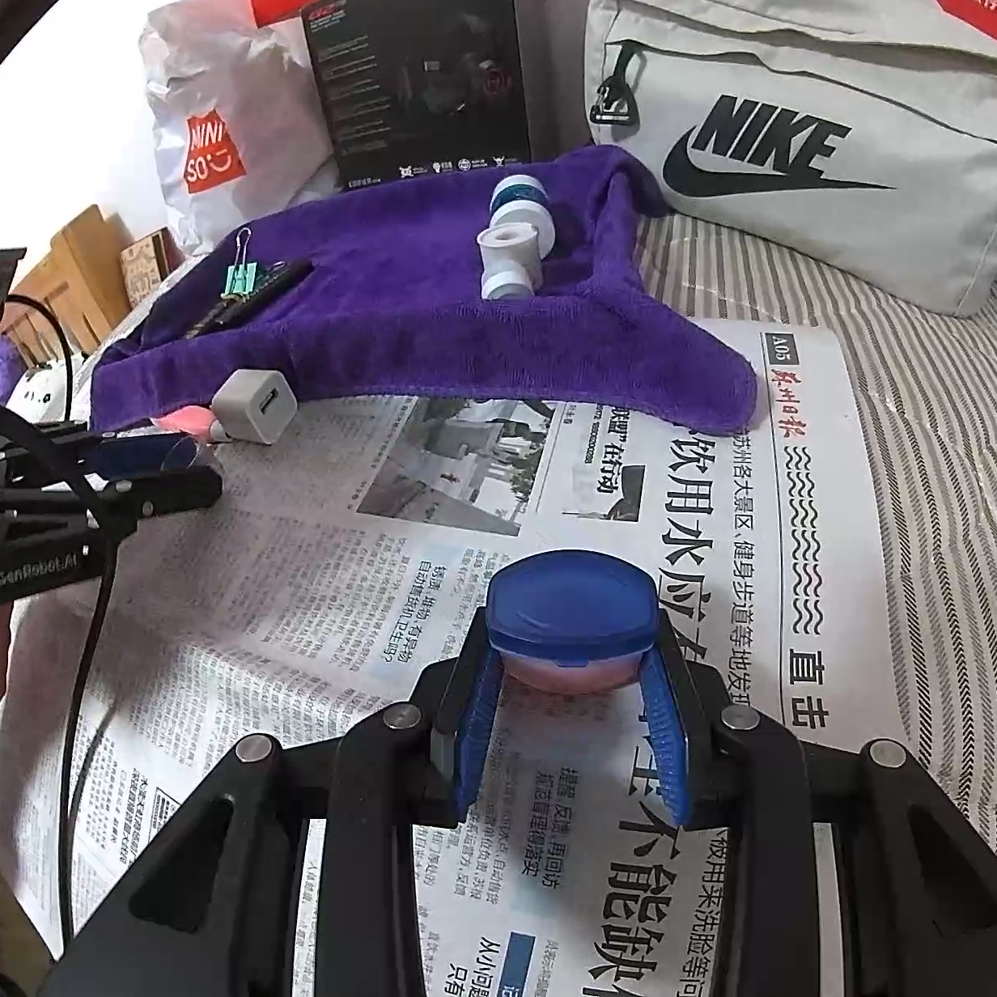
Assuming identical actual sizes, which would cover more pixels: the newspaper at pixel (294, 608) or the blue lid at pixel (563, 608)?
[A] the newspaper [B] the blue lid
[B] the blue lid
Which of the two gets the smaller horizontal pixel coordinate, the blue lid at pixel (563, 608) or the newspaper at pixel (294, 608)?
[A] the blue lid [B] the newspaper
[B] the newspaper
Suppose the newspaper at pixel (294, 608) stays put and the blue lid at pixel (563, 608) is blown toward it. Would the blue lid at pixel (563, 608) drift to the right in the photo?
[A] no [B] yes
[A] no
